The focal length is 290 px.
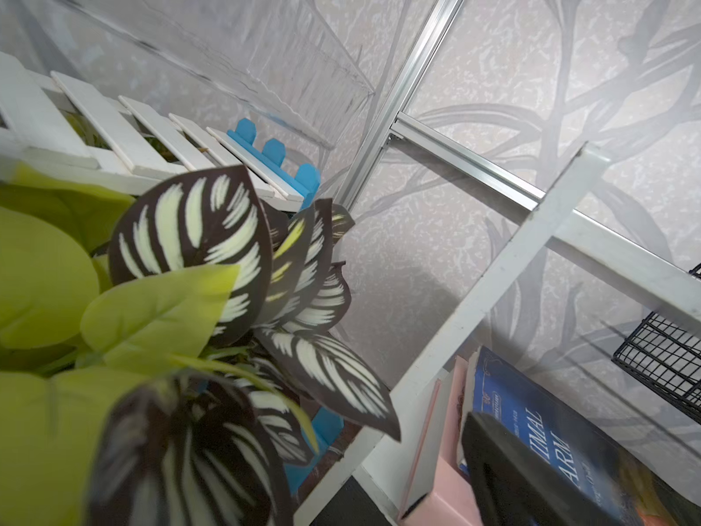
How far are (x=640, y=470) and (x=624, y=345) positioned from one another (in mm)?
213

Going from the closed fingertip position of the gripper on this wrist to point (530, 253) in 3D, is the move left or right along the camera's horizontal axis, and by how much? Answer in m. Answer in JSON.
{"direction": "right", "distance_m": 0.089}

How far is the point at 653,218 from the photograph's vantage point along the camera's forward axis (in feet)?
1.439

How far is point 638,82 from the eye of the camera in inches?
16.77

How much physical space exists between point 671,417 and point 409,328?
368 mm

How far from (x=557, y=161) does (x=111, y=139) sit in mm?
544

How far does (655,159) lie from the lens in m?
0.430

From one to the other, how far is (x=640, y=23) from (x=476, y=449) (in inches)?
22.85

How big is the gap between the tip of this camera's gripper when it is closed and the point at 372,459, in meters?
0.127

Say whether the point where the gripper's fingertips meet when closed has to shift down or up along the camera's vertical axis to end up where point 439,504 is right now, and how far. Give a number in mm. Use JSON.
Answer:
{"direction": "down", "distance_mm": 68}

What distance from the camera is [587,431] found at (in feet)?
0.864

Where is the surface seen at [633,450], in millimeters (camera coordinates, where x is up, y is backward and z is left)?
(-260, -480, -416)

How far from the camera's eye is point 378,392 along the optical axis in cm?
11.5

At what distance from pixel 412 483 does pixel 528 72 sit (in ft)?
1.749

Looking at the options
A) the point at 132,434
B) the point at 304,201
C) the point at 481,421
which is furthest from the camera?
the point at 304,201

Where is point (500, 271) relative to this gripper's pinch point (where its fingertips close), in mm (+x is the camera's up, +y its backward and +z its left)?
(46, -51, -79)

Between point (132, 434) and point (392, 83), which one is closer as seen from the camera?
point (132, 434)

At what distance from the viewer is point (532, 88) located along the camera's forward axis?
46.6 cm

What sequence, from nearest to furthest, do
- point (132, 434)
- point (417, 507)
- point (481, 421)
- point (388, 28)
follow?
1. point (132, 434)
2. point (481, 421)
3. point (417, 507)
4. point (388, 28)

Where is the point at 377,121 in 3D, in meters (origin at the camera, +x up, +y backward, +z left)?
(0.230, -0.517, -0.045)

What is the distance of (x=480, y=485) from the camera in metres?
0.091

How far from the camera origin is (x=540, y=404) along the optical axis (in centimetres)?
26.0

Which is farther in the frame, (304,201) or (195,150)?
(304,201)

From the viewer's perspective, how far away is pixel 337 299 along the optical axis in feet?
0.547

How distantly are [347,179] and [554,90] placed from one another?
32.9 cm

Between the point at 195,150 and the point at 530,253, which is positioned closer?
the point at 530,253

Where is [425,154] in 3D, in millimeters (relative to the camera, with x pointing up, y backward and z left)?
(179, -530, -128)
